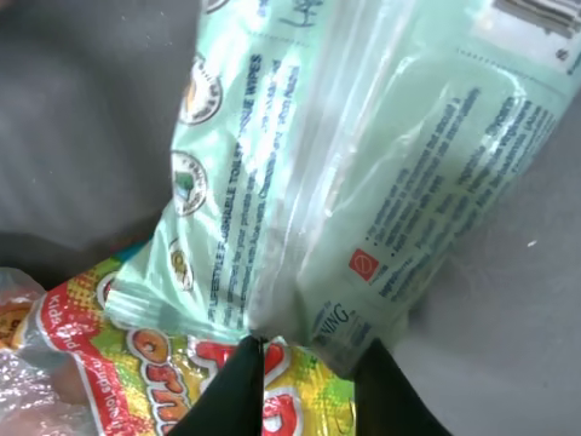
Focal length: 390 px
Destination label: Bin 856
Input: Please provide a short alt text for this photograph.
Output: A pale green packet of wipes lies partly over a bright yellow-and-red packet on a grey surface.
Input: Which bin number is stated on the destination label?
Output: The destination label states bin 856.
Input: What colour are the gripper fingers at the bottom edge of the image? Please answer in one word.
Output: Black
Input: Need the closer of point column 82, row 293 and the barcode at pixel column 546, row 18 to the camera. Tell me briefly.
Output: It looks like the barcode at pixel column 546, row 18 is nearer.
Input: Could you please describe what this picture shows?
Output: The picture shows a close view of a pale green wipes packet and a colourful yellow-and-red packet on a grey surface, with two dark gripper fingers at the lower edge.
